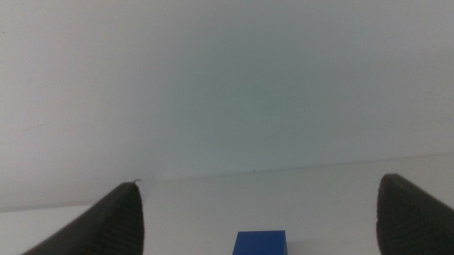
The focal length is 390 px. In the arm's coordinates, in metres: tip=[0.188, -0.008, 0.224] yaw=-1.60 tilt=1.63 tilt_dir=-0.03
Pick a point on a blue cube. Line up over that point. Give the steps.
Blue cube: pixel (259, 246)
Going straight down, the gripper lands: below the image
Error right in the image ~ -0.007 m
Error up in the image ~ 0.218 m
Image right, in the arm's axes = (cos(yaw), sin(yaw)) = (cos(-1.60), sin(-1.60)) = (-0.029, -1.000)
Image up, in the arm's axes = (-sin(yaw), cos(yaw)) = (1.000, -0.029)
Move = error right * image right + error up * image up = -0.007 * (-0.029, -1.000) + 0.218 * (1.000, -0.029) = (0.218, 0.001) m
New position = tip + move = (0.188, -0.008) + (0.218, 0.001) = (0.406, -0.007) m
Distance to move = sqrt(0.218**2 + 0.001**2) = 0.218 m
Already lined up (within 0.02 m)? 0.218 >= 0.02, so no
